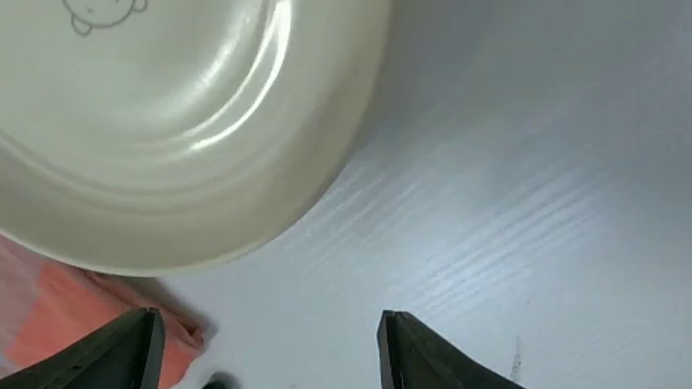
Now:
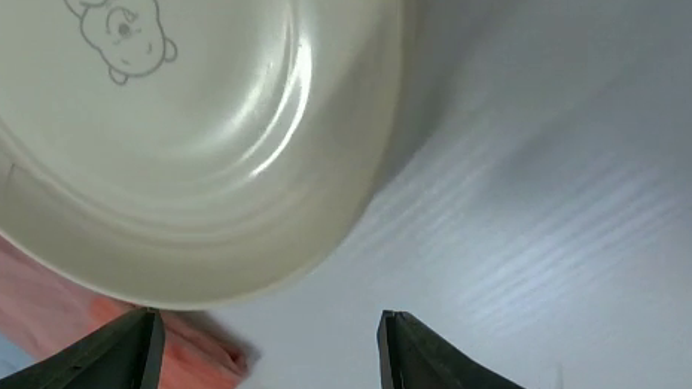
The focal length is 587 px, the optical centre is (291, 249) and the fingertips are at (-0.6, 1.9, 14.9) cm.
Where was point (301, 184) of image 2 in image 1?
[270, 148]
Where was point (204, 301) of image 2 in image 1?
[155, 269]
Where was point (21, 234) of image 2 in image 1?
out of view
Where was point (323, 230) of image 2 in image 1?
[285, 200]
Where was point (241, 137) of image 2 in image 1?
[209, 97]
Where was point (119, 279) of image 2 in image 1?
[69, 244]
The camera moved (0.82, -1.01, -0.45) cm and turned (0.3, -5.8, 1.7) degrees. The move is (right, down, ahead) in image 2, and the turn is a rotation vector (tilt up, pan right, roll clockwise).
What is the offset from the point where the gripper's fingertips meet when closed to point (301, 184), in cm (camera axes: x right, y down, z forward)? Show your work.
Match in image 1: (270, 148)
Lens distortion: small
Corrected for the turn = (270, 148) rotated by (-0.3, 5.8, -1.7) degrees = (327, 151)
Parallax in y = 151 - 184 = -33 px
Pixels from centre = 151 - 249 = -98 px
Depth = (focal length * move down - pixels from centre * move ahead) / parallax = (587 * (-1.01) - (-98) * (-0.45)) / (-33) = (-592.87 - 44.1) / (-33) = -636.97 / (-33) = 19.3 cm
Right of the camera = (x - centre x) * depth / focal length = (301 - 291) * 19.3 / 587 = 0.3 cm
Down from the camera = (y - centre y) * depth / focal length = (184 - 249) * 19.3 / 587 = -2.1 cm
Offset = (right, down, depth) - fingertips = (0.3, -2.1, 19.3) - (-0.6, 1.9, 14.9) = (0.9, -4.0, 4.4) cm
Between the fingers? no
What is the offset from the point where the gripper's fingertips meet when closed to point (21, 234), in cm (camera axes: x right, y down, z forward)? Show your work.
Match in image 1: out of view, so can't triangulate
Estimated depth ~ 23.0 cm
Right of the camera = (x - centre x) * depth / focal length = (21 - 291) * 23.0 / 587 = -10.6 cm
Down from the camera = (y - centre y) * depth / focal length = (234 - 249) * 23.0 / 587 = -0.6 cm
Offset = (right, down, depth) - fingertips = (-10.6, -0.6, 23.0) - (-0.6, 1.9, 14.9) = (-10.0, -2.5, 8.1) cm
Between the fingers? no
